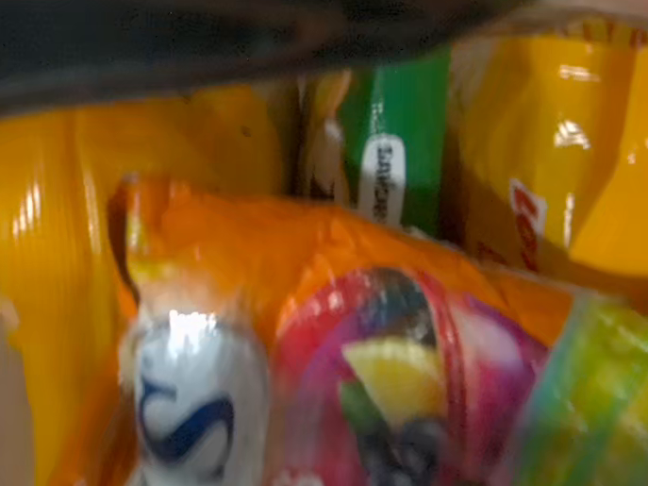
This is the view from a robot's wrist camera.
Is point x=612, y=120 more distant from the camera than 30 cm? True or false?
false

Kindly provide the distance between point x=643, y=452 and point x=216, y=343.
6.6 cm

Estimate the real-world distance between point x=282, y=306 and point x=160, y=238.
2.2 cm

